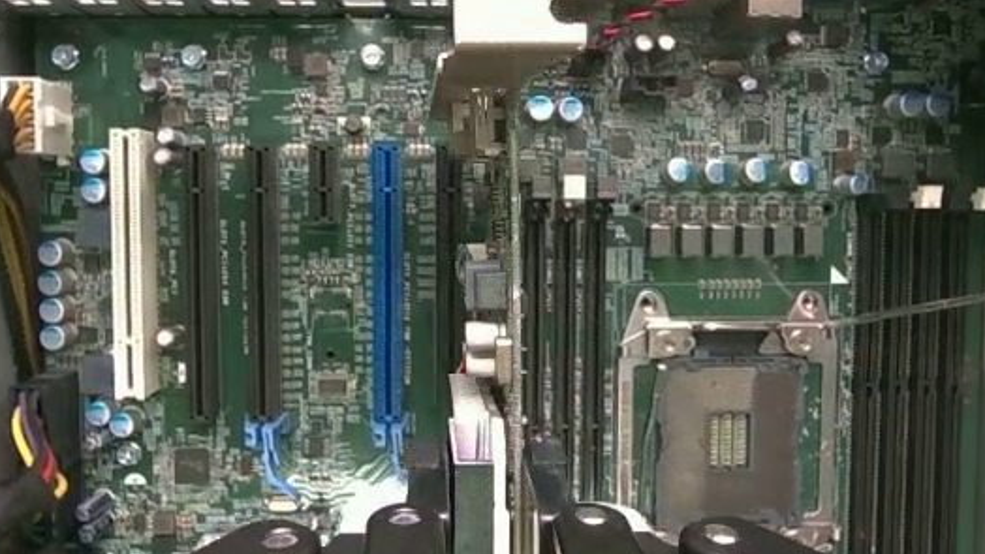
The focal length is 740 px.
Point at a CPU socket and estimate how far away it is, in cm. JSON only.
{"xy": [728, 421], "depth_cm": 25.3}
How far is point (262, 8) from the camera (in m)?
0.234
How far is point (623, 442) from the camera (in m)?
0.251
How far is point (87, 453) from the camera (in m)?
0.245
